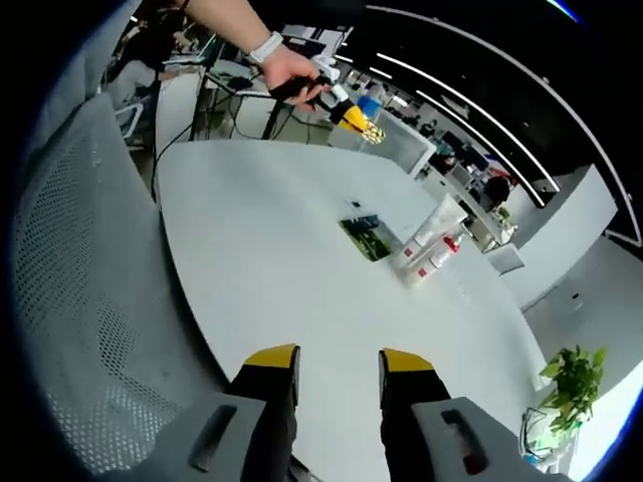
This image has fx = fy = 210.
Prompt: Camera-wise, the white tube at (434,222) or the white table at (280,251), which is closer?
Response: The white table

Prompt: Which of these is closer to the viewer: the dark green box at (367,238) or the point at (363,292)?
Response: The point at (363,292)

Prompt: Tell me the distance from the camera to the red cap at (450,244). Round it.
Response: 0.36 m

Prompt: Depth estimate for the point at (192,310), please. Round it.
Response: 0.20 m

